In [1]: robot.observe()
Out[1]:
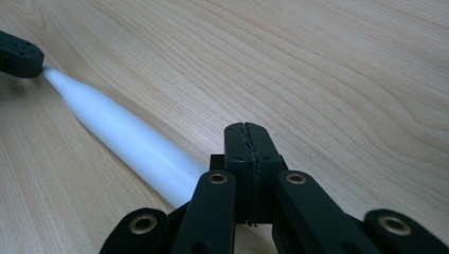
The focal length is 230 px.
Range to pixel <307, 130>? 13.8 centimeters
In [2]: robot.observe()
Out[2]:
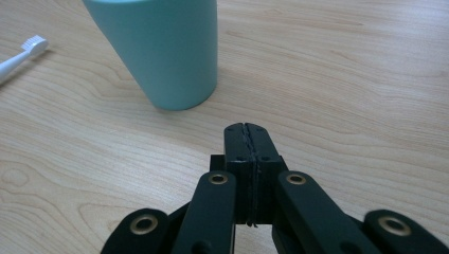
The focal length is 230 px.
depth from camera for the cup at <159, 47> 14.5 centimeters
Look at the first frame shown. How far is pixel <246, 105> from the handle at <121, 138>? 8.0 centimeters
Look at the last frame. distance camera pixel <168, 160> 17.7 centimeters
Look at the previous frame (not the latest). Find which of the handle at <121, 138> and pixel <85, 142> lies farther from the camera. Pixel <85, 142>
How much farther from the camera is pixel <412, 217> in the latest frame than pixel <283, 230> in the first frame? 7.2 centimeters
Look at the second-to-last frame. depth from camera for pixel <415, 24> 16.8 centimeters
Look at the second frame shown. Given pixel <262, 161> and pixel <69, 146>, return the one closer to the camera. Pixel <262, 161>
